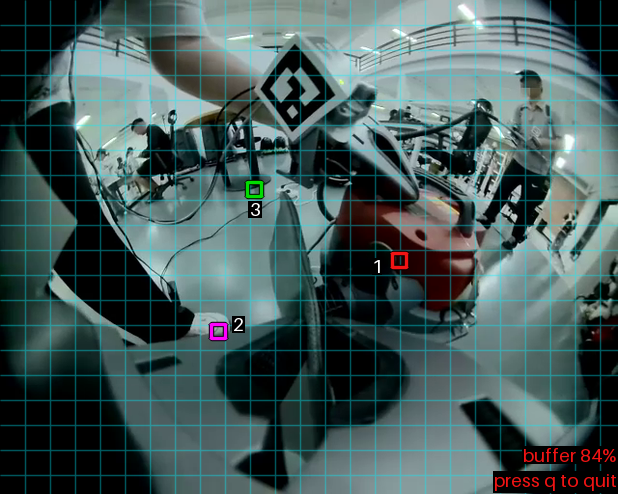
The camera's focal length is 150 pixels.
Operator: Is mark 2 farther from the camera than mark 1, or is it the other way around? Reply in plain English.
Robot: For mark 2 versus mark 1, the deeper object is mark 2.
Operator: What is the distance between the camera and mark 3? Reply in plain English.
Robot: The camera sees mark 3 at a depth of 140.5 cm.
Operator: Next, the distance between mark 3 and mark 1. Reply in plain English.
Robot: In the real scene, mark 3 and mark 1 are separated by 157.5 cm, point to point.
